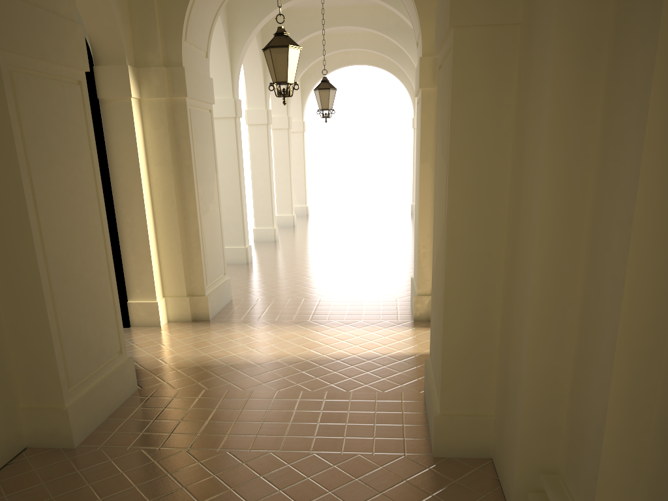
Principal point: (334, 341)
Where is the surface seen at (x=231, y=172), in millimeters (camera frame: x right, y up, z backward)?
(-2556, 4206, -14211)

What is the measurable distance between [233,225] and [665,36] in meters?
12.8

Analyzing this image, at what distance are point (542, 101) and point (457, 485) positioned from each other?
9.92ft

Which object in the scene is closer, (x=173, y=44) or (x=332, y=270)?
(x=173, y=44)

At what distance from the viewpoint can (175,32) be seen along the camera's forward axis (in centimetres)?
854

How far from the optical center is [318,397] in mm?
6668

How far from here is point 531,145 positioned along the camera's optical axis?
385 cm

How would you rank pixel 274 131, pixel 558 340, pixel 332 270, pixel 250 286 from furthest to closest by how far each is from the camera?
pixel 274 131 → pixel 332 270 → pixel 250 286 → pixel 558 340

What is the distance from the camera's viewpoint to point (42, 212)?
519cm

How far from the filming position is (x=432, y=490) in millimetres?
4799

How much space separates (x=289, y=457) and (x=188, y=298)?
16.8 feet

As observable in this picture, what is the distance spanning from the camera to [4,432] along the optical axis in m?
5.37

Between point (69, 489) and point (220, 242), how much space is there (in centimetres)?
651

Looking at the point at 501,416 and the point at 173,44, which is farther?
the point at 173,44

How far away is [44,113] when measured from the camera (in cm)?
520

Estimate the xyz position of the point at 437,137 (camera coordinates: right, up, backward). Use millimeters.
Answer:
(1017, 2009, -5617)

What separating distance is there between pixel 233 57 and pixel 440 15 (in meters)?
9.89

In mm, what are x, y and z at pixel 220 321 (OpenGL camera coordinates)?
(-1939, 338, -9788)

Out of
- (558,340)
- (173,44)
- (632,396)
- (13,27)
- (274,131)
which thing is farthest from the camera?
(274,131)

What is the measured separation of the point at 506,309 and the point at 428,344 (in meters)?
3.77

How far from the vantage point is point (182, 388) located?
704 centimetres

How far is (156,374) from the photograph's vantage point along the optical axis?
7.52 metres

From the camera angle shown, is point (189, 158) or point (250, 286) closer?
point (189, 158)
